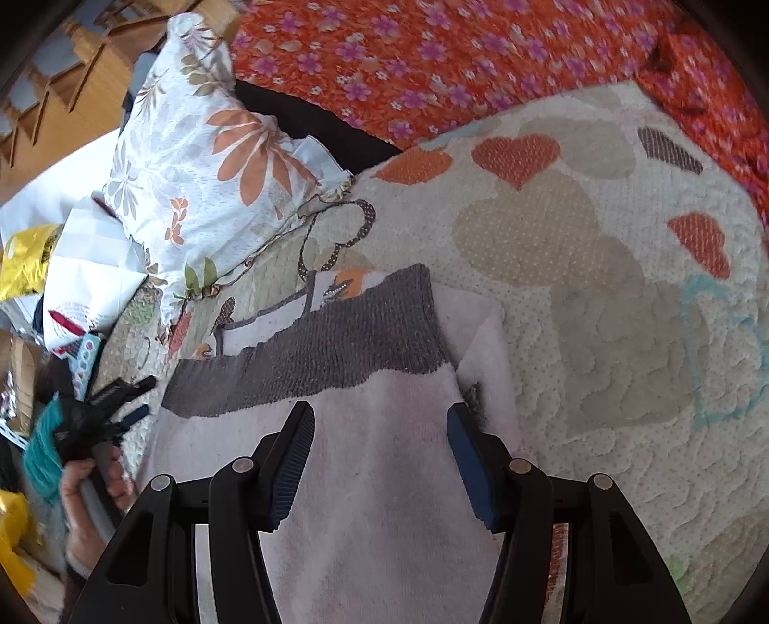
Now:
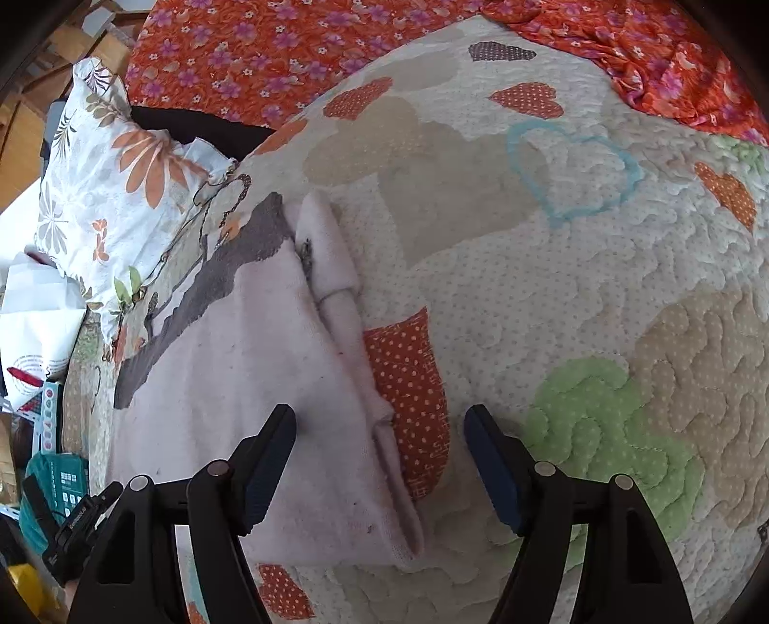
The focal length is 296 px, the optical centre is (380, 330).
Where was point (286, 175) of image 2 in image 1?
[430, 232]
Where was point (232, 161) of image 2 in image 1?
[348, 175]
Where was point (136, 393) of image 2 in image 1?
[196, 419]
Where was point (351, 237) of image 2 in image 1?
[512, 369]
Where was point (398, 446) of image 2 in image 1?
hidden
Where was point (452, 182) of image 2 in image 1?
[629, 339]
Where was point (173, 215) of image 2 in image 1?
[268, 218]
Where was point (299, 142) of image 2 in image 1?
[444, 189]
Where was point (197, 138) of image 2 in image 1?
[310, 136]
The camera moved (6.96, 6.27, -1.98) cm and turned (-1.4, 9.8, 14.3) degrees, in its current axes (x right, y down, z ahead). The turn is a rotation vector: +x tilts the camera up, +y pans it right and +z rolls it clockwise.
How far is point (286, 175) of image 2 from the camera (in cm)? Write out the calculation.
Match in image 1: (430, 232)
Lens distortion: too large to triangulate
Estimated depth ≈ 24.9 cm
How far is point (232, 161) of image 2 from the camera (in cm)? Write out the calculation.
Match in image 1: (348, 175)
Lens distortion: too large to triangulate
Estimated depth ≈ 33.5 cm
